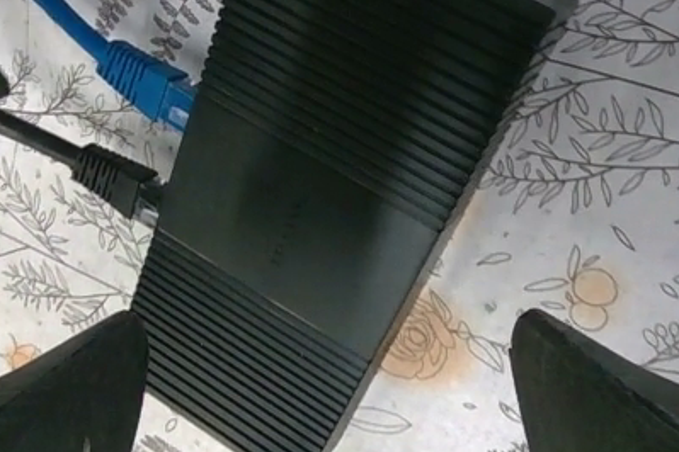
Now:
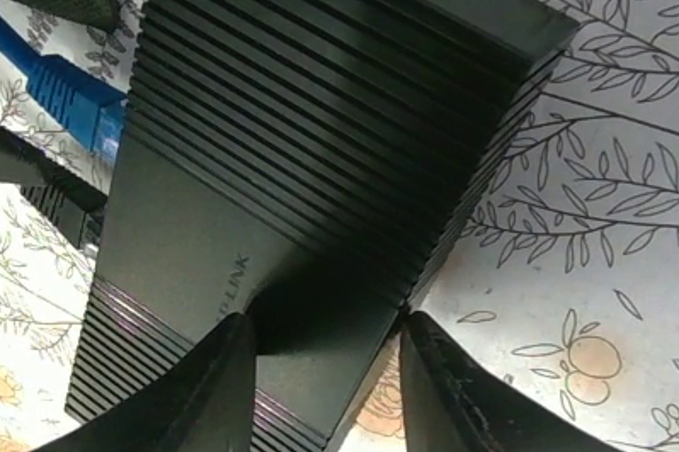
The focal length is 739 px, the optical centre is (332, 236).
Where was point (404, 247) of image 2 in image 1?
[448, 177]
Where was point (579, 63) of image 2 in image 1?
[584, 36]
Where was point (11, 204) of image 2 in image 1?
[59, 181]
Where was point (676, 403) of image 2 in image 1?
[663, 323]
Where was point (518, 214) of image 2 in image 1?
[532, 165]
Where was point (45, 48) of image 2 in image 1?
[111, 35]
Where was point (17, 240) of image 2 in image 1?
[62, 216]
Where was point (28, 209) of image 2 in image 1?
[76, 186]
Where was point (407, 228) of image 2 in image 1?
[452, 160]
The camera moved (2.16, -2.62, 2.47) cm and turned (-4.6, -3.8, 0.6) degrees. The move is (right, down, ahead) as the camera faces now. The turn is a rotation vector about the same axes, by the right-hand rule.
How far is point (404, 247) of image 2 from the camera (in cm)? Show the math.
In image 1: (448, 177)
Lens distortion: small
With the camera's turn undone = (448, 177) rotated by (4.6, 3.8, -0.6) degrees = (499, 114)
Shift in y = 114 - 247 = -133 px
Pixels from centre = 114 - 236 = -122 px
Depth = (focal length × move down - pixels from centre × move ahead) / shift = (739 × (-2.62) - (-122) × 2.47) / (-133) = (-1936.18 - (-301.34)) / (-133) = -1634.84 / (-133) = 12.3 cm
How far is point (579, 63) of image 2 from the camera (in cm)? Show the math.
In image 1: (584, 36)
Lens distortion: small
With the camera's turn undone = (584, 36) rotated by (4.6, 3.8, -0.6) degrees = (645, -38)
Shift in y = -38 - 63 = -101 px
Pixels from centre = -38 - 236 = -274 px
Depth = (focal length × move down - pixels from centre × move ahead) / shift = (739 × (-2.62) - (-274) × 2.47) / (-101) = (-1936.18 - (-676.78)) / (-101) = -1259.4 / (-101) = 12.5 cm
